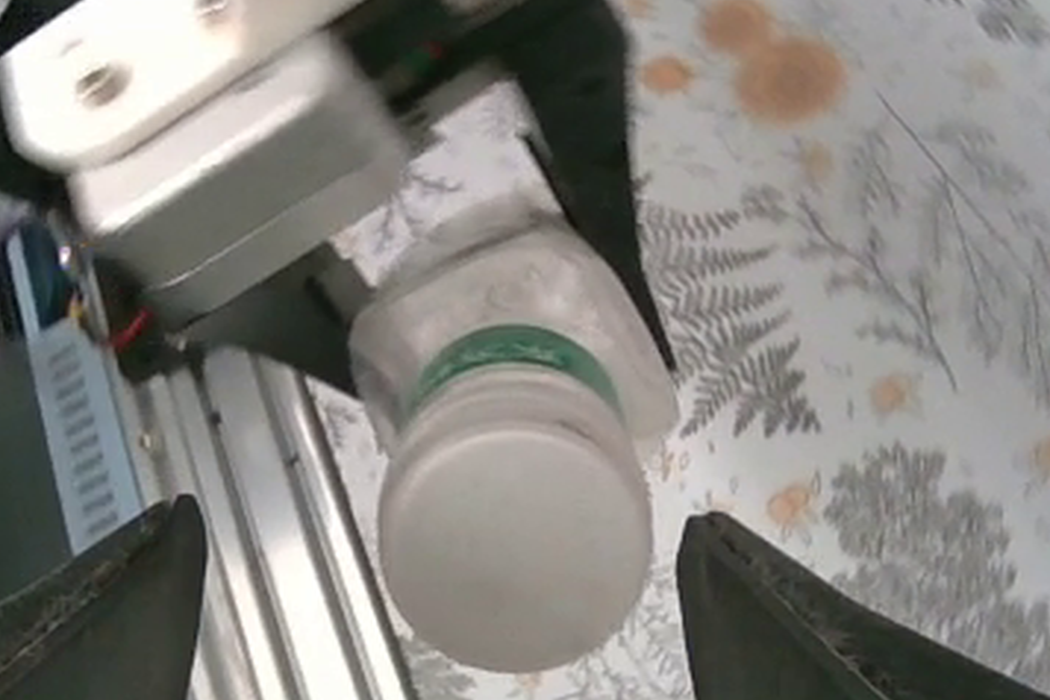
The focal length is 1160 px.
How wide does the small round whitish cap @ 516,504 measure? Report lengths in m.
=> I'd put it at 0.038 meters.
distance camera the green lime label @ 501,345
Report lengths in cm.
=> About 19.9 centimeters.
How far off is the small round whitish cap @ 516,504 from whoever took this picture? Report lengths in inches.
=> The camera is 6.3 inches from the small round whitish cap @ 516,504.
